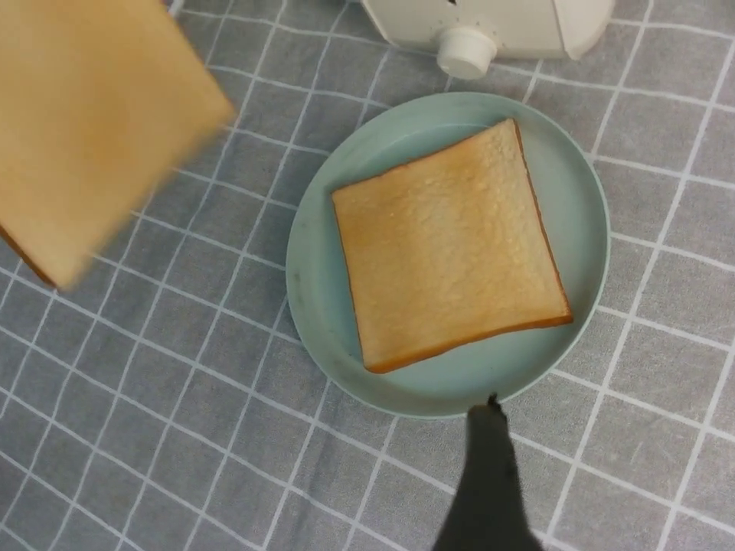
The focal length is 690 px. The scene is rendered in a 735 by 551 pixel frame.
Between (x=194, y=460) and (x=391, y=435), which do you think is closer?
(x=391, y=435)

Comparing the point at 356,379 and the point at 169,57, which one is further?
the point at 356,379

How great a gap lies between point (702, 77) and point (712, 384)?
0.529 ft

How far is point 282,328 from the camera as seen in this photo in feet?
1.438

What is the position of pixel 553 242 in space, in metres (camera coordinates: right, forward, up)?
(0.101, 0.374, 0.018)

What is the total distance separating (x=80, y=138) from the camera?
295mm

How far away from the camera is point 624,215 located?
1.205ft

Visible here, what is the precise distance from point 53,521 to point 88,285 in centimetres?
16.8

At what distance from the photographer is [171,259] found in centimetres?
49.5

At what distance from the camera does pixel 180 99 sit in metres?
0.304

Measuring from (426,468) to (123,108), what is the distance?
9.27 inches

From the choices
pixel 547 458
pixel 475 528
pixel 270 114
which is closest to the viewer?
pixel 475 528

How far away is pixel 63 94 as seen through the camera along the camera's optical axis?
0.289 metres

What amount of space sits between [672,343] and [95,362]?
1.254 ft

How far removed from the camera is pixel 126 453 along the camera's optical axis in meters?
0.468

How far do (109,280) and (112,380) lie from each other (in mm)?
76

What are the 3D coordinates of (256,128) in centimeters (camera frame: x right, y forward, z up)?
(-7.8, 49.3, 10.3)

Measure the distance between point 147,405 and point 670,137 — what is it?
0.362 m

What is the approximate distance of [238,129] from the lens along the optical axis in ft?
1.641

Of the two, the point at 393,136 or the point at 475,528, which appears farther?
the point at 393,136

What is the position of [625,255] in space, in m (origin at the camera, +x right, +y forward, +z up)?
(0.134, 0.361, 0.011)

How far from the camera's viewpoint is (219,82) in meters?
0.519

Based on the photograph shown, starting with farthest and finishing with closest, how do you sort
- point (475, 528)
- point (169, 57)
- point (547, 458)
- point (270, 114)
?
point (270, 114) > point (547, 458) > point (169, 57) > point (475, 528)
